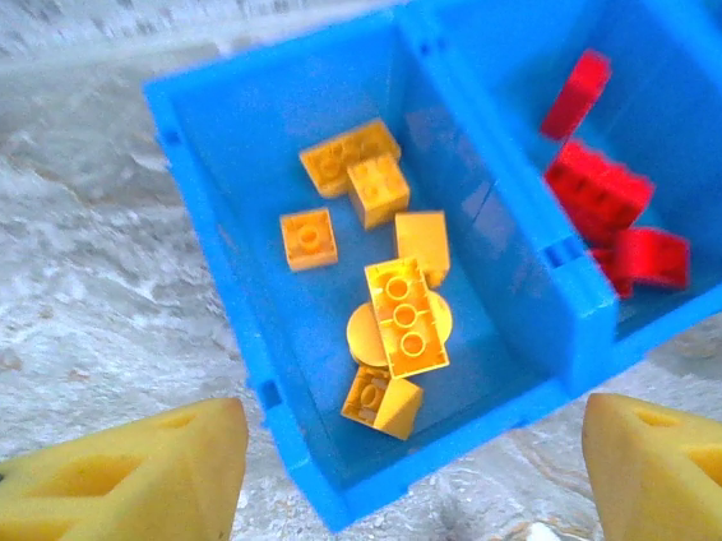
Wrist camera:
What two moves in the plane at right angles to the fingers would put the TCP in line with the blue tray at pixel column 463, row 68? A rough figure will do.
3 cm right / 4 cm up
Does reaching the orange lego at pixel column 310, row 244 mean moving the hand left or right?
left
Please report the distance between the fingertips and the yellow brick at pixel column 420, row 229. A rough figure will do.
23 cm
How far forward until the jaws are level with the orange lego at pixel column 310, row 244? A rough figure will do.
22 cm
How far forward along the gripper's axis does the blue tray at pixel column 463, row 68 sit relative to the gripper's fingertips? A rough figure will do.
22 cm
